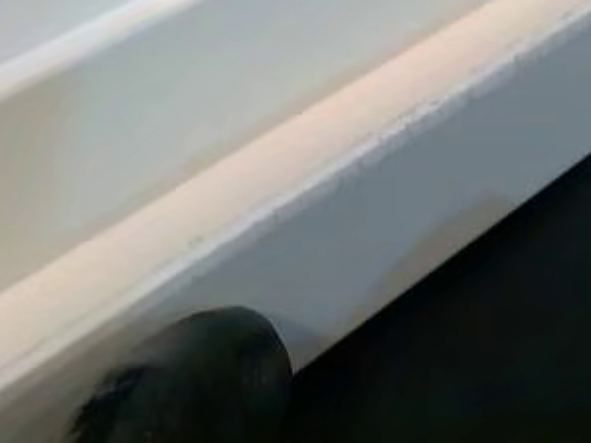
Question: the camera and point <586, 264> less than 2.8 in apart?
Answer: Nope

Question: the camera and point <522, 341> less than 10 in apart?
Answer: Yep

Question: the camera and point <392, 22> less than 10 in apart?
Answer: Yep

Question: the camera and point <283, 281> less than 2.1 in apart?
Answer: Nope

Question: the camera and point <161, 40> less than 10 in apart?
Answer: Yep

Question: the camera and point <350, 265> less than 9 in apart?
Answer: Yep

